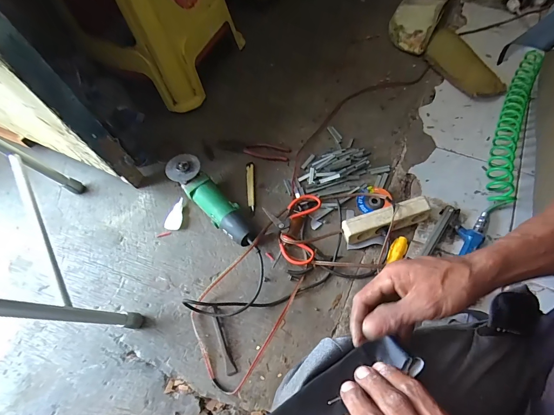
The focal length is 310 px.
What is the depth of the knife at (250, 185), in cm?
79.1
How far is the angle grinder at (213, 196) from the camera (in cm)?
72.9
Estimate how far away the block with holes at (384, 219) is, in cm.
70.9
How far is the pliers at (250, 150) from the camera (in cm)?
83.5
